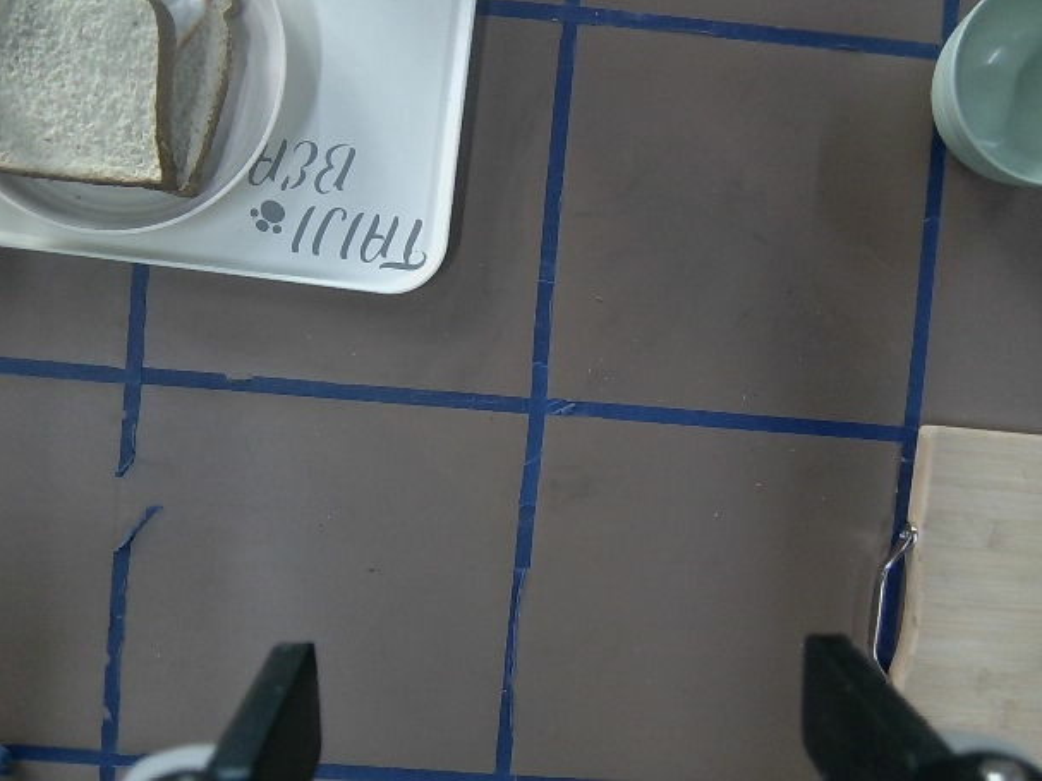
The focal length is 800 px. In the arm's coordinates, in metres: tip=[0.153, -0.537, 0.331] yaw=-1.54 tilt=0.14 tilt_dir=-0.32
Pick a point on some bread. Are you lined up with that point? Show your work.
Bread: at (78, 26)
Spot straight below the gripper: (493, 472)
Offset right in the picture ≈ -0.222 m
Offset up in the picture ≈ 0.254 m
Picture right, in the arm's axes = (cos(yaw), sin(yaw)) = (cos(-1.54), sin(-1.54)) = (0.031, -1.000)
Picture up, in the arm's axes = (-sin(yaw), cos(yaw)) = (1.000, 0.031)
Move = offset right · picture right + offset up · picture up = -0.222 · (0.031, -1.000) + 0.254 · (1.000, 0.031) = (0.247, 0.230) m
Goal = tip + move = (0.153, -0.537) + (0.247, 0.230) = (0.400, -0.307) m
Length of the move = √(0.247² + 0.230²) = 0.338 m
Lined up (within 0.02 m)? 0.338 ≥ 0.02, so no
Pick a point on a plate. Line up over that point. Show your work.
Plate: at (109, 210)
Spot straight below the gripper: (493, 472)
Offset right in the picture ≈ -0.225 m
Offset up in the picture ≈ 0.163 m
Picture right, in the arm's axes = (cos(yaw), sin(yaw)) = (cos(-1.54), sin(-1.54)) = (0.031, -1.000)
Picture up, in the arm's axes = (-sin(yaw), cos(yaw)) = (1.000, 0.031)
Move = offset right · picture right + offset up · picture up = -0.225 · (0.031, -1.000) + 0.163 · (1.000, 0.031) = (0.156, 0.230) m
Goal = tip + move = (0.153, -0.537) + (0.156, 0.230) = (0.309, -0.307) m
Length of the move = √(0.156² + 0.230²) = 0.278 m
Lined up before the move (within 0.02 m)? 0.278 ≥ 0.02, so no
